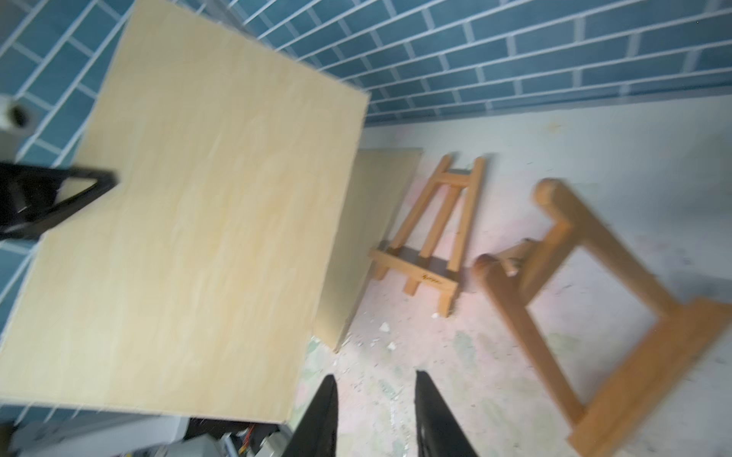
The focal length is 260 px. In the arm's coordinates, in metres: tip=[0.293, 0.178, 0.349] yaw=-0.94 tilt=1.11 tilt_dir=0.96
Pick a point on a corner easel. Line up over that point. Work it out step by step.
Corner easel: pixel (578, 229)
Where the gripper would land: (510, 401)
Offset right in the image ≈ 0.099 m
Offset up in the image ≈ 0.098 m
Image right, in the arm's axes = (cos(yaw), sin(yaw)) = (cos(-0.94), sin(-0.94)) = (0.590, -0.808)
Image up, in the arm's axes = (-sin(yaw), cos(yaw)) = (0.808, 0.590)
Move = offset right × image right + offset up × image up = 0.099 × (0.590, -0.808) + 0.098 × (0.808, 0.590) = (0.138, -0.022) m
Goal = tip + move = (0.293, 0.178) + (0.138, -0.022) = (0.431, 0.156) m
Length of the move = √(0.138² + (-0.022)²) = 0.140 m
Lined up to begin with (within 0.02 m)? 0.140 ≥ 0.02, so no
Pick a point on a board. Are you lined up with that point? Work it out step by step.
Board: pixel (164, 316)
Where the gripper would land: (510, 401)
Offset right in the image ≈ -0.282 m
Offset up in the image ≈ 0.068 m
Image right, in the arm's axes = (cos(yaw), sin(yaw)) = (cos(-0.94), sin(-0.94)) = (0.590, -0.808)
Image up, in the arm's axes = (-sin(yaw), cos(yaw)) = (0.808, 0.590)
Move = offset right × image right + offset up × image up = -0.282 × (0.590, -0.808) + 0.068 × (0.808, 0.590) = (-0.111, 0.268) m
Goal = tip + move = (0.293, 0.178) + (-0.111, 0.268) = (0.182, 0.446) m
Length of the move = √((-0.111)² + 0.268²) = 0.290 m
Lined up (within 0.02 m)? 0.290 ≥ 0.02, so no
